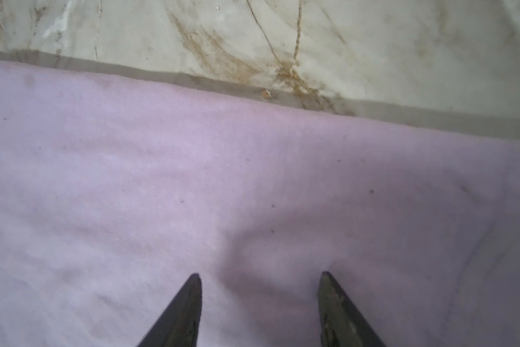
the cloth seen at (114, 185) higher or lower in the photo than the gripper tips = higher
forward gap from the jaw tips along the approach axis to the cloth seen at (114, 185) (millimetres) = 50
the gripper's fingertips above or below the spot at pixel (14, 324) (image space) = above
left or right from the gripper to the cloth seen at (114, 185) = left
